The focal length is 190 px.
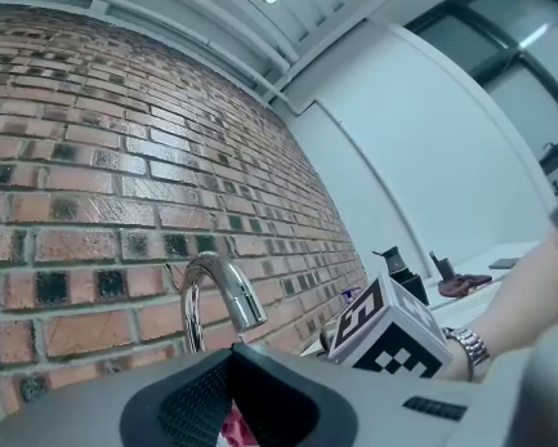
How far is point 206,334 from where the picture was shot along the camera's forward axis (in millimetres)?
273

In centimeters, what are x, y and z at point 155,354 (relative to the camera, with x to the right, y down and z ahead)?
(-16.2, 18.0, 19.1)

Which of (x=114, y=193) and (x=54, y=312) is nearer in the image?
(x=54, y=312)

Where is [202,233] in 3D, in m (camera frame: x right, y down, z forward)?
(-0.155, 0.019, 0.377)

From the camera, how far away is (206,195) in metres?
0.447

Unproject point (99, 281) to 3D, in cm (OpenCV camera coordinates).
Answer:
(-23.5, 7.3, 18.0)

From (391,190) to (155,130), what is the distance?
4.621ft

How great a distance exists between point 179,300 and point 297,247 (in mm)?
474

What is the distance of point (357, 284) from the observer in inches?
43.17

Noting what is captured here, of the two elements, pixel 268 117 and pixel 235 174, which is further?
pixel 268 117

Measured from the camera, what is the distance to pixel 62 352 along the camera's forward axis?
0.102 m

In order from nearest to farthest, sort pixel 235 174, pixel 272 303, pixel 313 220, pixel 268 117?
pixel 272 303 → pixel 235 174 → pixel 313 220 → pixel 268 117

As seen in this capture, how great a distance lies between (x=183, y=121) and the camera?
1.756 feet

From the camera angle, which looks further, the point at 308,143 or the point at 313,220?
the point at 308,143

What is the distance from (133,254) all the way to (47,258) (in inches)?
4.96

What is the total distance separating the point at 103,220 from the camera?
22.2cm

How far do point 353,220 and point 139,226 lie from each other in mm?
1415

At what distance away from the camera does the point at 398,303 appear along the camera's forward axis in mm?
115

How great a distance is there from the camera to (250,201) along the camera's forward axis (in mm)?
589

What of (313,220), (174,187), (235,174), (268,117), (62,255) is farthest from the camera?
(268,117)

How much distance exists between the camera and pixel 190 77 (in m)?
0.788

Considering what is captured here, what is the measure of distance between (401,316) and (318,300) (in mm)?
566

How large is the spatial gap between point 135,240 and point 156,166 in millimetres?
192
